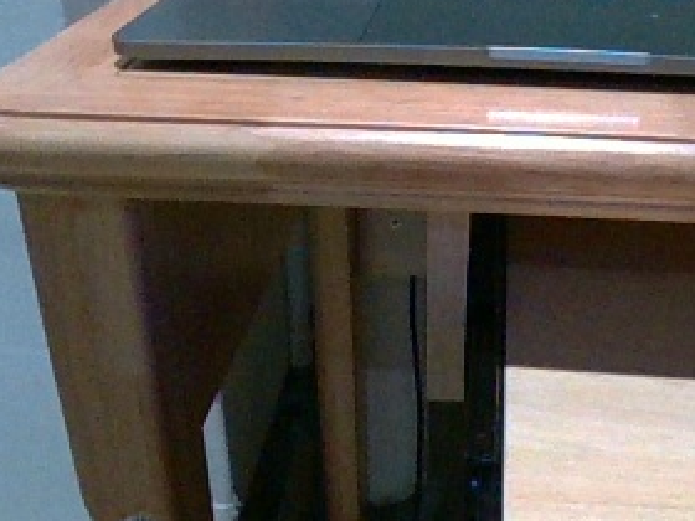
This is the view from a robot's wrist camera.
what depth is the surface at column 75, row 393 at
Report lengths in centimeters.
37.1 cm
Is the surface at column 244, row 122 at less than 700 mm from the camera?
Yes
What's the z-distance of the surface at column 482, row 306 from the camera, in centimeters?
34.0 cm
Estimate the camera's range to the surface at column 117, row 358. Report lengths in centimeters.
36.1 cm
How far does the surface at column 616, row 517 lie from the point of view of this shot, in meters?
0.256 m
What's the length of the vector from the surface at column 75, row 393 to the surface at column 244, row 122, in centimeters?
13.0 cm
